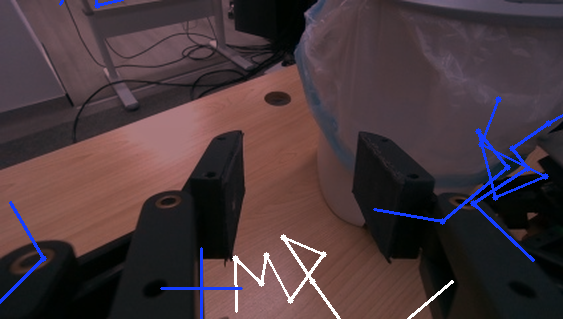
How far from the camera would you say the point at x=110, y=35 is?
Maybe 63.1 inches.
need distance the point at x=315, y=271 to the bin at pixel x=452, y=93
The distance is about 8.3 inches.
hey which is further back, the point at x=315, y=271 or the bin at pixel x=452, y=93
The point at x=315, y=271, I'd say.
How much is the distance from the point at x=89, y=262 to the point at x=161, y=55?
Best guess: 88.4 inches.
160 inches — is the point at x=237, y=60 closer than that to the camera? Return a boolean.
True
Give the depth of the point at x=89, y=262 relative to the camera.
Roughly 2.6 inches.
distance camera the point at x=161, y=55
The camera is 79.5 inches from the point at x=161, y=55.
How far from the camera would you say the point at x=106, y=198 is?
Roughly 14.0 inches.
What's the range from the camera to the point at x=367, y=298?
It's about 11.1 inches away.
